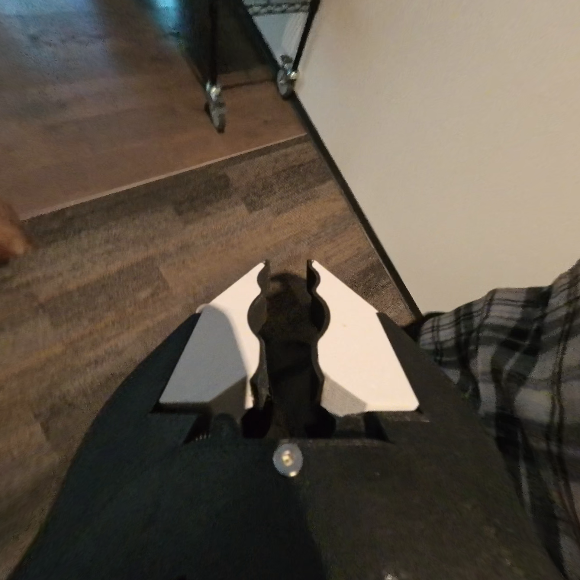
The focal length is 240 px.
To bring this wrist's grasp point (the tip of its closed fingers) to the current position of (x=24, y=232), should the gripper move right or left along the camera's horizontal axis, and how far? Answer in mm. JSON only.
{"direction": "left", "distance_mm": 918}

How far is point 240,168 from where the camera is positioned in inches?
45.85

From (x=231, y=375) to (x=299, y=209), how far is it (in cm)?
123.3

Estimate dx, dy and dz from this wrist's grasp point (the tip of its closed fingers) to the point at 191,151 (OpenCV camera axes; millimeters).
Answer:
(-449, -611, 951)

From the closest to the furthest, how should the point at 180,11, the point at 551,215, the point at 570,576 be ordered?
the point at 570,576 → the point at 551,215 → the point at 180,11

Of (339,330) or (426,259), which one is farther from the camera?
(426,259)

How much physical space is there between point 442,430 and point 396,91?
116.3cm

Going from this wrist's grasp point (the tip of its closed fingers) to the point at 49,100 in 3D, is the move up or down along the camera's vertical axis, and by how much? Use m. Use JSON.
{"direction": "up", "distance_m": 0.732}

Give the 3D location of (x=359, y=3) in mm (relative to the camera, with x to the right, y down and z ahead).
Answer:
(241, -985, 838)

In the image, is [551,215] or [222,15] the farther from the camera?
[222,15]

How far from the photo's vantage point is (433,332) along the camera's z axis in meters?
0.354

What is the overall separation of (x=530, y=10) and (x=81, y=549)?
1.053 meters

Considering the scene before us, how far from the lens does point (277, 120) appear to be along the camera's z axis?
1275mm

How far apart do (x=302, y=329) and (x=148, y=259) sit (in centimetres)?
70.3

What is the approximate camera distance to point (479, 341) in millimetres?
277

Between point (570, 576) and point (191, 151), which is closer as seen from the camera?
point (570, 576)

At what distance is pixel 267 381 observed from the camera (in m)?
1.004

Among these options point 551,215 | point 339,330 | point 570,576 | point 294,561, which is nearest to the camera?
point 294,561

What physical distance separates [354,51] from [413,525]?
1.320m

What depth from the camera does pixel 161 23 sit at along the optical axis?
1.176 m

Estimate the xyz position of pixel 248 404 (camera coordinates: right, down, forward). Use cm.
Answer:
(-1.2, 3.4, 7.2)

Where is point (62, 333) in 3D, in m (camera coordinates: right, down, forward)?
(-0.785, 0.149, 0.840)

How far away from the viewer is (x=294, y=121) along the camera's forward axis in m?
1.306

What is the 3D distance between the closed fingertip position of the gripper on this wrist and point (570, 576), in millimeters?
272

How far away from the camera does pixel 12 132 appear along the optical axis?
90.2cm

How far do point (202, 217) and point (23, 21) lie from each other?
104.1 cm

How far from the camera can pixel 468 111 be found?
74.3cm
